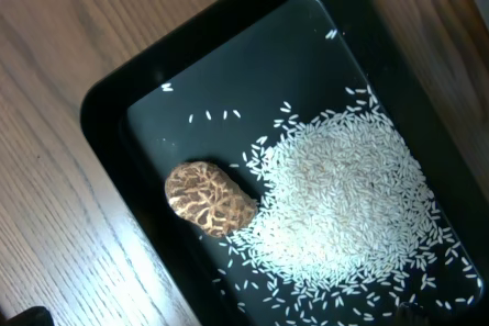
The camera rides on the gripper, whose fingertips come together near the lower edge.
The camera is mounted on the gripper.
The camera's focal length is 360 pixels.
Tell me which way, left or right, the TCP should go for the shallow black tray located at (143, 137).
left
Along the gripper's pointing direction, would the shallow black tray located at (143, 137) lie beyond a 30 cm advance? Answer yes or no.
no
